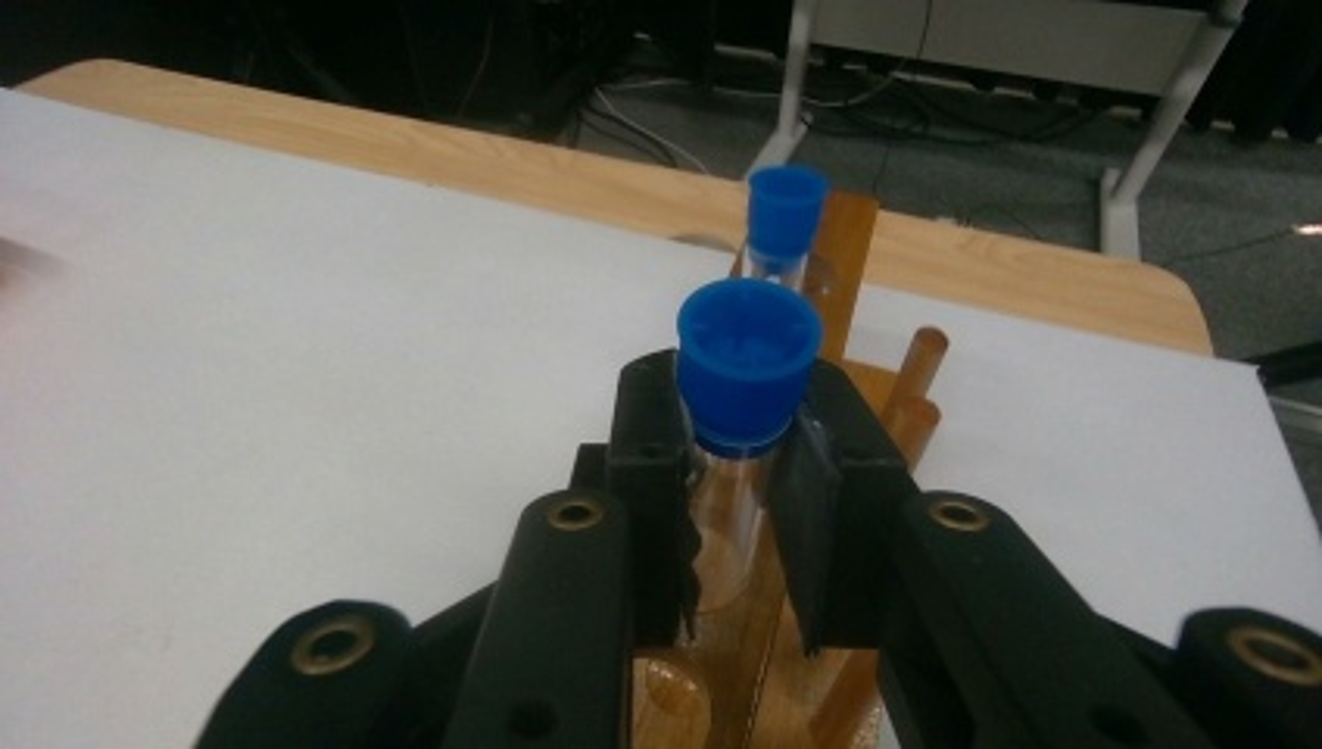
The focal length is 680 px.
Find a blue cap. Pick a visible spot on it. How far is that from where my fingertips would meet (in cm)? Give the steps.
Where the fingertips would meet: pixel (713, 413), depth ≈ 11.2 cm
Blue cap: pixel (731, 416), depth ≈ 8.1 cm
Forward = object depth - fingertip depth = 8.1 - 11.2 = -3.1 cm
Right of the fingertips ≈ 0.0 cm
Down from the fingertips ≈ -0.1 cm
Total distance = sqrt(forward^2 + right^2 + down^2) = sqrt((-3.1)^2 + 0.0^2 + (-0.1)^2) = 3.1 cm
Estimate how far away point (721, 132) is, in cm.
174.7
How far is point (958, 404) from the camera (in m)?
0.267
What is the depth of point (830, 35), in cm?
150.4
